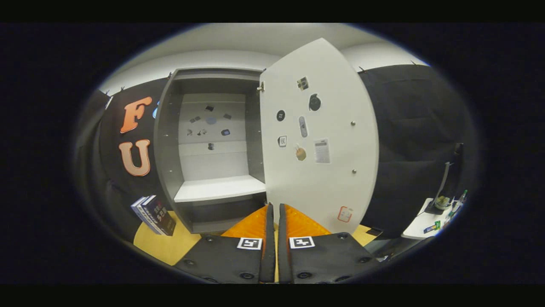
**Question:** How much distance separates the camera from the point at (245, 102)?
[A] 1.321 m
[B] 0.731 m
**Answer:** B

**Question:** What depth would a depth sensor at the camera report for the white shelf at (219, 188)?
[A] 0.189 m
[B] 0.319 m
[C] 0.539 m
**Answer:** C

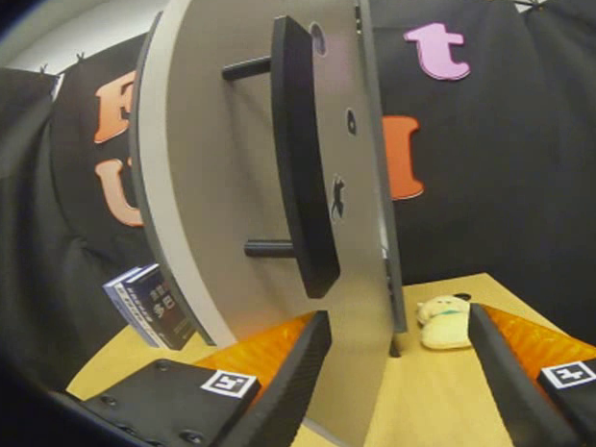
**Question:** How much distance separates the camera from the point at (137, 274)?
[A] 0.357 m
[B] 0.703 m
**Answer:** B

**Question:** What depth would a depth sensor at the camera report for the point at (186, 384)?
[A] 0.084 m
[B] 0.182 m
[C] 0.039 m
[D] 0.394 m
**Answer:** A

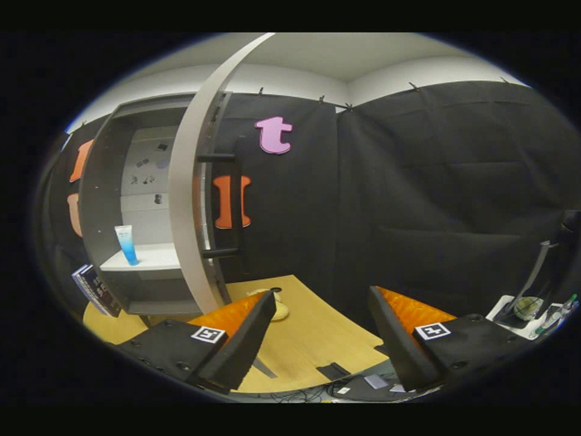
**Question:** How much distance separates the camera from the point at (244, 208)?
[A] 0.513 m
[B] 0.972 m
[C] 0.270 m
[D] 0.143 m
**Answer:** B

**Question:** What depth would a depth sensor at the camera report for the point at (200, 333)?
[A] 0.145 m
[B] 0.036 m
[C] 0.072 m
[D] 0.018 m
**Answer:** C

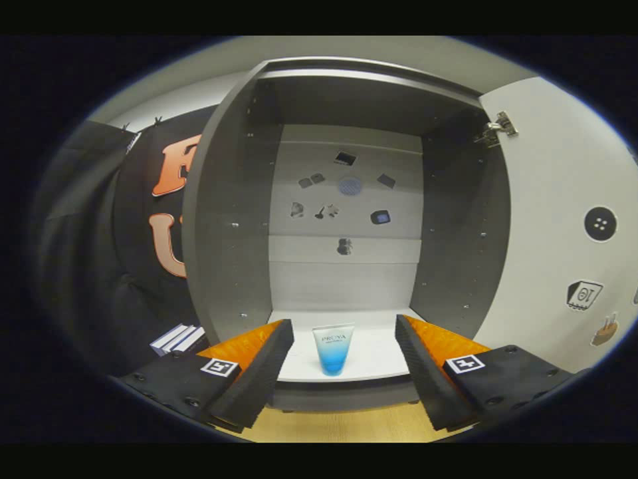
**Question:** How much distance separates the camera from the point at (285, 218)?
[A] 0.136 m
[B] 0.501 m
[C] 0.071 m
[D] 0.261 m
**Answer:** B

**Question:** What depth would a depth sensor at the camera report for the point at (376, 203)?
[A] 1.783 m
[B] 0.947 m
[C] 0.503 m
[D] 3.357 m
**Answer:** C

